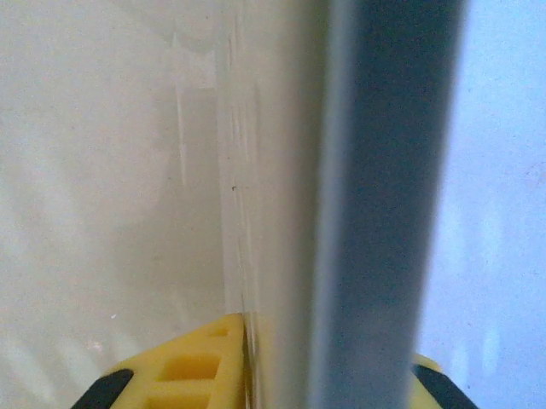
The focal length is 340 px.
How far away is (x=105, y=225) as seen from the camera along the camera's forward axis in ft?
0.332

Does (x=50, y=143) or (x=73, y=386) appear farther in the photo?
(x=73, y=386)

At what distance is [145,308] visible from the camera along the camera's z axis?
110mm

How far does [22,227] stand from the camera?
0.323 feet

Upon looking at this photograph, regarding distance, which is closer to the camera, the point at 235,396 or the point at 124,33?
the point at 235,396

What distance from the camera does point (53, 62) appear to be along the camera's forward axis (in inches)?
3.53

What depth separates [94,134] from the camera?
0.095m

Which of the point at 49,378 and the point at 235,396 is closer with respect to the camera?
the point at 235,396

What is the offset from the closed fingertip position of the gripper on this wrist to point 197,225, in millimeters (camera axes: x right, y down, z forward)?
(-23, -29, 13)

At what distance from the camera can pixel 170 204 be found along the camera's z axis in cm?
10.3

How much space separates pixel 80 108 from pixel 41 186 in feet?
0.083

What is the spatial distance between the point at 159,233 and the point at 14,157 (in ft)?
0.147

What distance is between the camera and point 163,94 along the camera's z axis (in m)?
0.095

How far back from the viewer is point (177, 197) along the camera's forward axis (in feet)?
0.336

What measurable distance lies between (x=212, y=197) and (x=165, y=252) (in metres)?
0.023

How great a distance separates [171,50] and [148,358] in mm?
79

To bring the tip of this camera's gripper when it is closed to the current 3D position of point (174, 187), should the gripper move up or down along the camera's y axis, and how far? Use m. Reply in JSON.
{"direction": "up", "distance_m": 0.041}

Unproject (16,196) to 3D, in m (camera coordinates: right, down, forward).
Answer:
(-0.073, -0.003, 0.096)

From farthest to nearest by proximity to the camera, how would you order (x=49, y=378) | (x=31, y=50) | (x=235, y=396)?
(x=49, y=378) → (x=31, y=50) → (x=235, y=396)

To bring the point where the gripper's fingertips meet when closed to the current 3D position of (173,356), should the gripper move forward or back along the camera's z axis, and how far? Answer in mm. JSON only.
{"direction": "back", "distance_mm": 22}

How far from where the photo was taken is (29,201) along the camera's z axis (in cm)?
9.6

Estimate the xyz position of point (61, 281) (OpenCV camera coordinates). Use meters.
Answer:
(-0.064, 0.024, 0.103)

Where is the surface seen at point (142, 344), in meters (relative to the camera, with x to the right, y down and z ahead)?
(-0.043, 0.048, 0.114)

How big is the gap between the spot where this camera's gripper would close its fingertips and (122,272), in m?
0.051

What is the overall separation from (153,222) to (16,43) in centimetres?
5.9

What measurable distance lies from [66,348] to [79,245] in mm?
37

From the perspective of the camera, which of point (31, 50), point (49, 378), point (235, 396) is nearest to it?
point (235, 396)
